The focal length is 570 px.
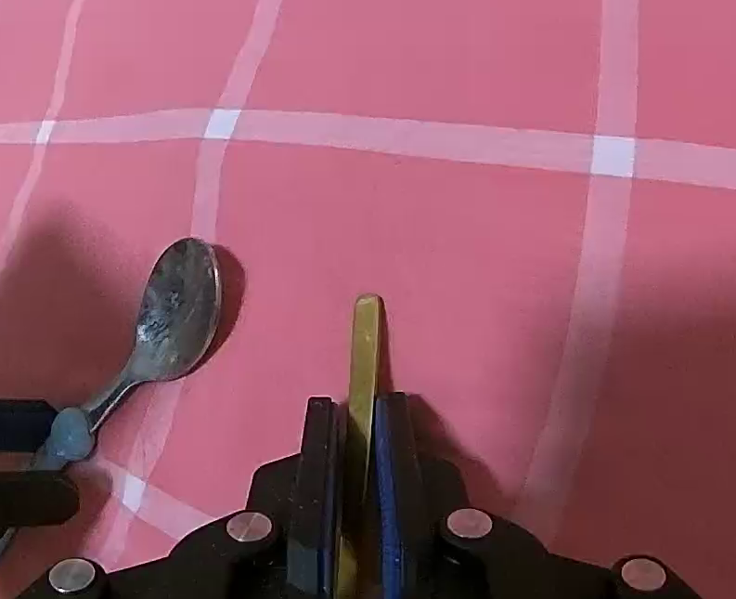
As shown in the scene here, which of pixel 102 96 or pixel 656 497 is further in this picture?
pixel 102 96

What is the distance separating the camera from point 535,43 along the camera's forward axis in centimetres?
12.2

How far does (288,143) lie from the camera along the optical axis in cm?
14.3

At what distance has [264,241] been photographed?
14.0cm

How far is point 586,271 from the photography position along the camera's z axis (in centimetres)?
10.9

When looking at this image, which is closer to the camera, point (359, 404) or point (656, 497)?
point (656, 497)

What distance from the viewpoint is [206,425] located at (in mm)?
132

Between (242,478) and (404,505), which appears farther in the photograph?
(242,478)

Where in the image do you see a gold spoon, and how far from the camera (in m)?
(364,348), 0.121 m

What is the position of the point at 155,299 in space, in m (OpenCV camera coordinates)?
(-0.054, 0.000, 0.139)

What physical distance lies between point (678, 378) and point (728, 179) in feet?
0.14

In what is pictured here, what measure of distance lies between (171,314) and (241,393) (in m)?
0.03

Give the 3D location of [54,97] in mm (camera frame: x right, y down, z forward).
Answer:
(-126, -80, 195)

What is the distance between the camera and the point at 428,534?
0.08m

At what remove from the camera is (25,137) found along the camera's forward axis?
0.20m

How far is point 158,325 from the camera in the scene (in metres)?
0.14

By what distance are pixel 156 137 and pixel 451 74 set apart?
93 mm

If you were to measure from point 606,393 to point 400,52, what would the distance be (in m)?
0.10
